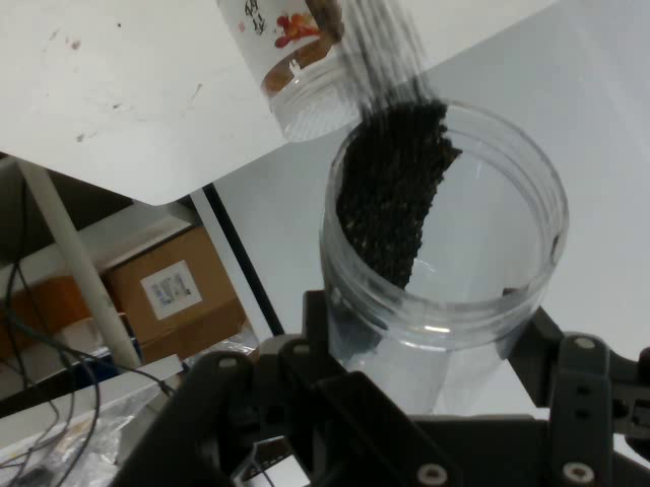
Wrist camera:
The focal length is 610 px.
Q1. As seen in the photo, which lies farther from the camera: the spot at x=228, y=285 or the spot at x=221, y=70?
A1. the spot at x=228, y=285

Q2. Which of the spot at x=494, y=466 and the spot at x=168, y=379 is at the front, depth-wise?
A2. the spot at x=494, y=466

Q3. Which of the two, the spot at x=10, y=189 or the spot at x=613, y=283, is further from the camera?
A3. the spot at x=10, y=189

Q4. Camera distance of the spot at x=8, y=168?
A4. 118.9 centimeters

